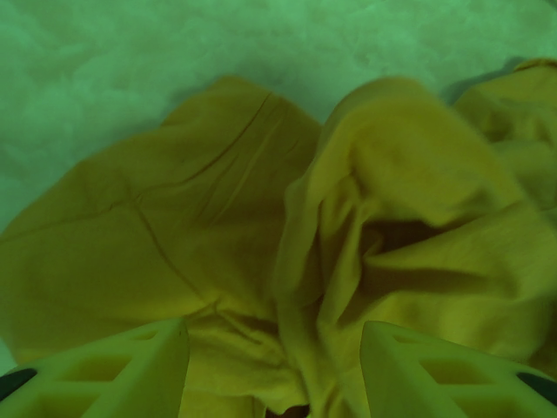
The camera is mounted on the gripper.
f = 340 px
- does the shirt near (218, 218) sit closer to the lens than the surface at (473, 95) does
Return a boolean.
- True
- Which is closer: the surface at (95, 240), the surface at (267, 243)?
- The surface at (95, 240) is in front.
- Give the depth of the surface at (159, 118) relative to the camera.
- It's about 0.227 m away.
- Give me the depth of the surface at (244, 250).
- It's roughly 0.193 m from the lens.
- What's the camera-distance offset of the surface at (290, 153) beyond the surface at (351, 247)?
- By about 0.084 m.
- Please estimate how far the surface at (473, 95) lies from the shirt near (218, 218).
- Estimated: 0.244 m.
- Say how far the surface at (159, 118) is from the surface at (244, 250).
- Somewhere around 0.108 m.
